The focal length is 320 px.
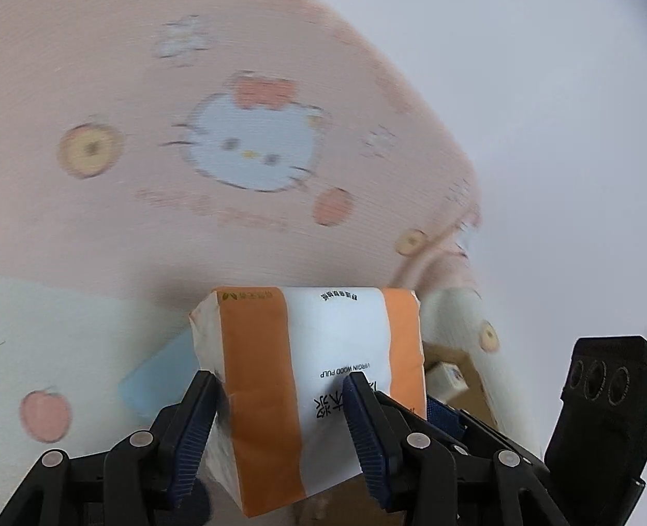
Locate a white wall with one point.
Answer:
[550,107]

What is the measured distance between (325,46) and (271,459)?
1.373 feet

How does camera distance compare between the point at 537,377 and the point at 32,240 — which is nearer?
the point at 32,240

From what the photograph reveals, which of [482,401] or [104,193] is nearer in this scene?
[104,193]

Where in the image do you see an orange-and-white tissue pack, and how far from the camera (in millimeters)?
(318, 393), 115 millimeters

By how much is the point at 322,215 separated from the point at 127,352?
32.6cm

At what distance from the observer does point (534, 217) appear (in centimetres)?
58.3

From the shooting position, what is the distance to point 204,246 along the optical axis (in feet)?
1.26

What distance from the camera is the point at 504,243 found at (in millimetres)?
624

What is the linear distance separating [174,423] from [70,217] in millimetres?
318

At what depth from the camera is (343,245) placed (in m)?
0.52

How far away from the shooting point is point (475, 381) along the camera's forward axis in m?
0.48

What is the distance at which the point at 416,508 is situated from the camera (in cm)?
5.3

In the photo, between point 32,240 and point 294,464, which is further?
point 32,240

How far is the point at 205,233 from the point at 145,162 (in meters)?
0.12

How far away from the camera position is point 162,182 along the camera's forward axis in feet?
1.05

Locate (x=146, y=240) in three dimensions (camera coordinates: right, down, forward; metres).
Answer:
(-0.206, -0.030, 0.333)

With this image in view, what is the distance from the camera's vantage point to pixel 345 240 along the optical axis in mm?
518

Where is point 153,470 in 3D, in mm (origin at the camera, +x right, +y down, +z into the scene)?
(-42, 52, 59)
